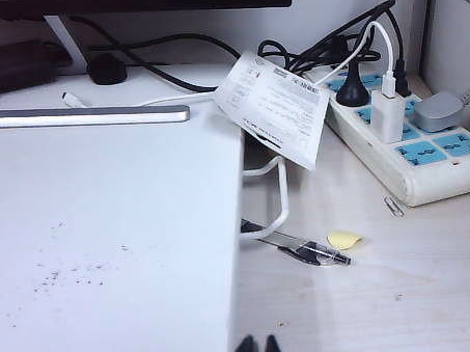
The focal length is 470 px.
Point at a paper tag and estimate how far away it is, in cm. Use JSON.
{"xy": [275, 110], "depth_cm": 43.4}
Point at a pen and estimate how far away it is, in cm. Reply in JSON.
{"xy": [304, 248], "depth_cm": 35.9}
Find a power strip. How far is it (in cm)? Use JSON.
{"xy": [413, 141], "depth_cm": 43.8}
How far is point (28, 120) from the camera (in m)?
0.414
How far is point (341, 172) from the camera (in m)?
0.455
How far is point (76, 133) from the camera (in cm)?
40.2
